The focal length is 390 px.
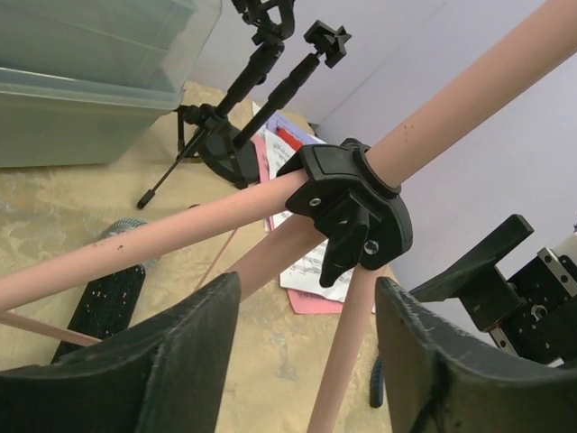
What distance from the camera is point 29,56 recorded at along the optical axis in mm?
273

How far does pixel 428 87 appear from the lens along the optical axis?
73.6 cm

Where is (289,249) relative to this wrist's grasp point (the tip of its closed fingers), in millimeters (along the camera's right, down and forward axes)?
(-6, -9, 38)

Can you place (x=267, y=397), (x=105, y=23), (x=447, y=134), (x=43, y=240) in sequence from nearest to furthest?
(x=447, y=134), (x=105, y=23), (x=43, y=240), (x=267, y=397)

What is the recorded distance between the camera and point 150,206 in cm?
43.4

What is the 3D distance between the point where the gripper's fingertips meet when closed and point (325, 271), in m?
0.008

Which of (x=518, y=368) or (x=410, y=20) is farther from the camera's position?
(x=410, y=20)

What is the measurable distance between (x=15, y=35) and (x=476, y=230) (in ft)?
2.211

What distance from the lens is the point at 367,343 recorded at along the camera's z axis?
546 mm

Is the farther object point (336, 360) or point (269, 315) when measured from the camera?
point (269, 315)

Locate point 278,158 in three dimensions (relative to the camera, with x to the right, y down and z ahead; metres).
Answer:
(-0.015, -0.096, 0.647)

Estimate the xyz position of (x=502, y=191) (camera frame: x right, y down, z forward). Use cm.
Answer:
(37.6, -4.4, 64.7)

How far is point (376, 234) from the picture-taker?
0.154 m

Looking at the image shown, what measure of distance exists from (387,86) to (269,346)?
0.595m

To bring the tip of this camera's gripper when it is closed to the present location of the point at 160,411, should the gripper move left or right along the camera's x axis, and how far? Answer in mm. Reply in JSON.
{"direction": "left", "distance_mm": 32}

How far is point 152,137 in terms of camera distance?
0.498m

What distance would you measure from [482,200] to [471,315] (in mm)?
386

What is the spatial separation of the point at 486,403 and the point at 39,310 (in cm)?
34.0

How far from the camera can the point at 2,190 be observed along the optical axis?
0.342m

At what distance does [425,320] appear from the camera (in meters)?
0.093

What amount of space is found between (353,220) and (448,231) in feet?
2.074

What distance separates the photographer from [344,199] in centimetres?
14.5

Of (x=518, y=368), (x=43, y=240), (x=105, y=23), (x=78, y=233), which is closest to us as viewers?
(x=518, y=368)

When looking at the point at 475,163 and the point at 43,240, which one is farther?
the point at 475,163

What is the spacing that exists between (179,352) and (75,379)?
36 millimetres

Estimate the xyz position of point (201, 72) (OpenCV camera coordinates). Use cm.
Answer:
(-13.5, -22.7, 62.9)

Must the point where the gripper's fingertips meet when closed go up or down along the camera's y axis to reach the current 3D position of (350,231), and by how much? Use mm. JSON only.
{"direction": "up", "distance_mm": 20}
